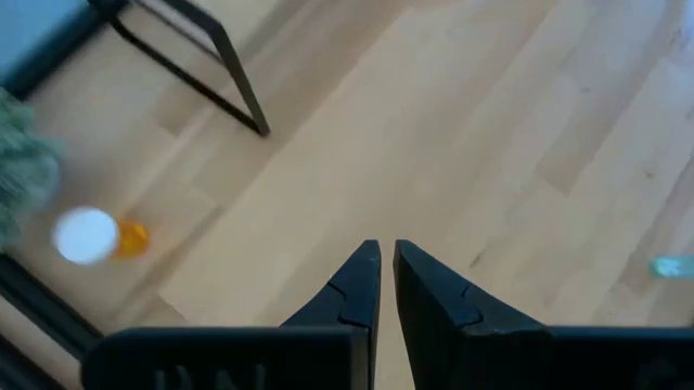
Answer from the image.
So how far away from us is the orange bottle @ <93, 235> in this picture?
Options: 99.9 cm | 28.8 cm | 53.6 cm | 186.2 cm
28.8 cm
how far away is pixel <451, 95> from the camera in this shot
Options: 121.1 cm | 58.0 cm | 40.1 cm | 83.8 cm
40.1 cm
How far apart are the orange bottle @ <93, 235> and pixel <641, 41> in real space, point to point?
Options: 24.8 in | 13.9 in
24.8 in
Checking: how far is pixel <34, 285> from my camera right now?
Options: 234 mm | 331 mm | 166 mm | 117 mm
331 mm
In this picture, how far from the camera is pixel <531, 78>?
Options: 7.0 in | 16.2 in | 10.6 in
16.2 in
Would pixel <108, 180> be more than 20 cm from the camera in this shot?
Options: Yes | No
Yes
